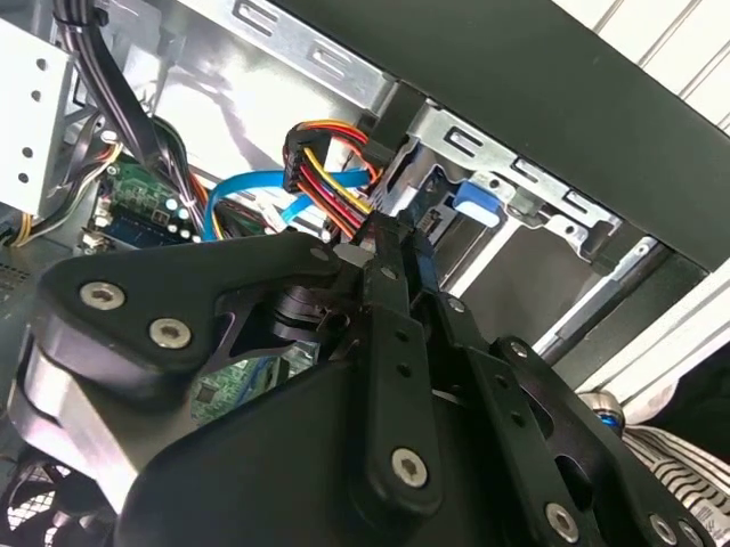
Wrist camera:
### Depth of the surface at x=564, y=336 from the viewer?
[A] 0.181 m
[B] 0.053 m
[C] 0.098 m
[A] 0.181 m

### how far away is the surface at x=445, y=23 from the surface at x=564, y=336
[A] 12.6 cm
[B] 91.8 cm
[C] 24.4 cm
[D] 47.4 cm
[A] 12.6 cm

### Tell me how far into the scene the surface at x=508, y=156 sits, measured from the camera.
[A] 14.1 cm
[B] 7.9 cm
[A] 14.1 cm

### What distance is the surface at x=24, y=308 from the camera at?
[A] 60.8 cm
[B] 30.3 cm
[B] 30.3 cm

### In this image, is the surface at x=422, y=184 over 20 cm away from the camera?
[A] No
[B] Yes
[A] No

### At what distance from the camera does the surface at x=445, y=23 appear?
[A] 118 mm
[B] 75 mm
[A] 118 mm

